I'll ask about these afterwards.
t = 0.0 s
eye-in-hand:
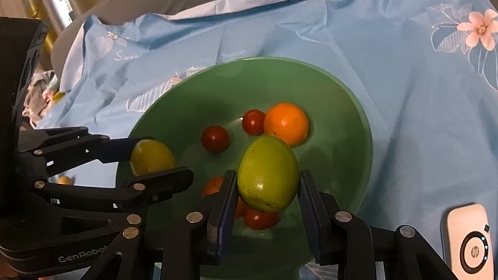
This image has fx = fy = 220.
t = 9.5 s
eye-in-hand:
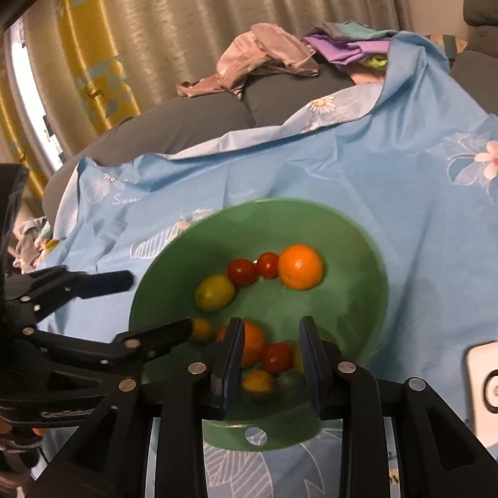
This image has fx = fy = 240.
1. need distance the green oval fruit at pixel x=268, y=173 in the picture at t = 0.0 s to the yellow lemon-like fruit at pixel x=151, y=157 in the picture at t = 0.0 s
8.9 centimeters
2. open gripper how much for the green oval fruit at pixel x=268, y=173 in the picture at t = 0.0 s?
3.1 centimeters
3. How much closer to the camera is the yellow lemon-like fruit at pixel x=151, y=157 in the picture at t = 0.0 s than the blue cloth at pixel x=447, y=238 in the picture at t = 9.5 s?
10.3 centimeters
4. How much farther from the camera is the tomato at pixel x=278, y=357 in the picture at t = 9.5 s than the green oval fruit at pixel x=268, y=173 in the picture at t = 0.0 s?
7.6 centimeters
